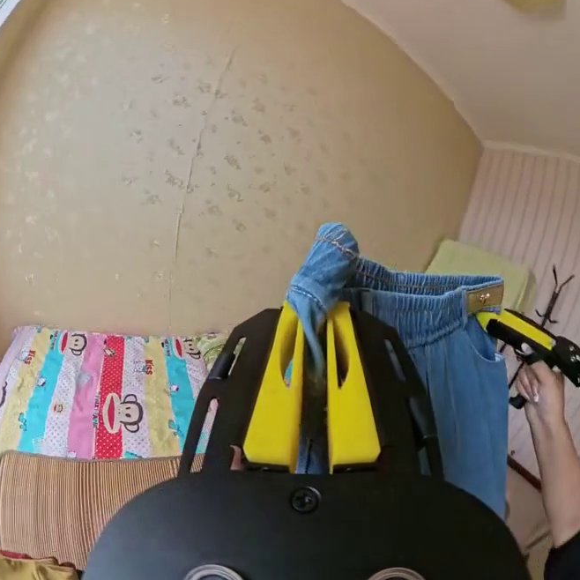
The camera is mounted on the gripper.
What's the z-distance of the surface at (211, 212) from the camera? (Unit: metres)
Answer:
1.323 metres
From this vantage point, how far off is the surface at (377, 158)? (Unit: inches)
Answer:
62.2 inches
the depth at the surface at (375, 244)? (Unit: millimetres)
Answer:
1833 millimetres
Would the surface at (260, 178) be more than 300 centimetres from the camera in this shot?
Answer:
no
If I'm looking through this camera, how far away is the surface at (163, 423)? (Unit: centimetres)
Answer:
88.7 centimetres
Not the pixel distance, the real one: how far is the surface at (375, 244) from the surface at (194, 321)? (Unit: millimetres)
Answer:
1402 millimetres
